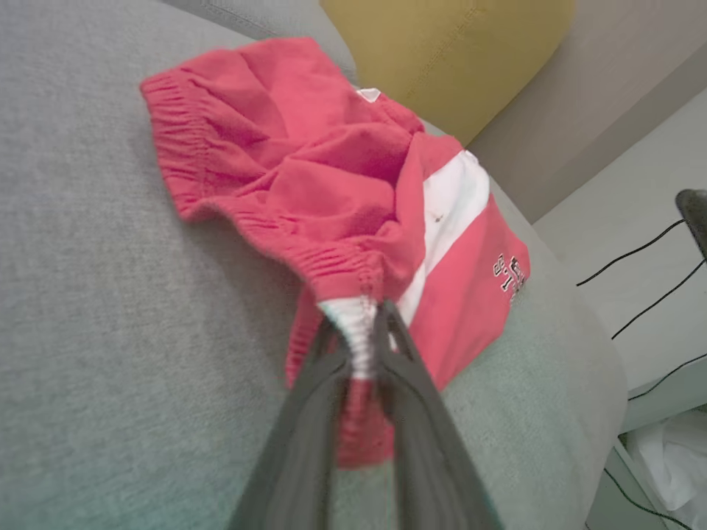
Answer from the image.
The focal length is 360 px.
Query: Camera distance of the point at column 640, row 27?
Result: 62 cm
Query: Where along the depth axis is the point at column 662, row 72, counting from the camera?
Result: 61 cm
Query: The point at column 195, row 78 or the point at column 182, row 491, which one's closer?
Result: the point at column 182, row 491
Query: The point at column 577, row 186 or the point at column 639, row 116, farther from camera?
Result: the point at column 577, row 186
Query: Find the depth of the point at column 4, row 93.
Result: 13 cm
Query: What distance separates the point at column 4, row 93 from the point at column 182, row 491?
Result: 16 cm
